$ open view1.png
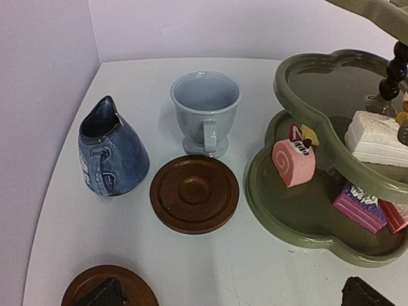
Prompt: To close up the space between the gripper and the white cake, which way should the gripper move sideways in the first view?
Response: right

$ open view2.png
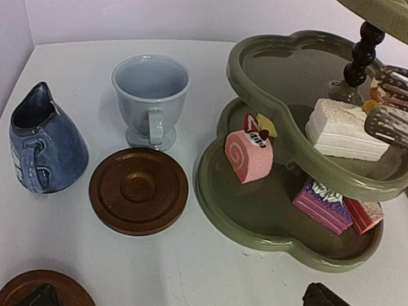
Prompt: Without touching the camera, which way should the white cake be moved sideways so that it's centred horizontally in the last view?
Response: left

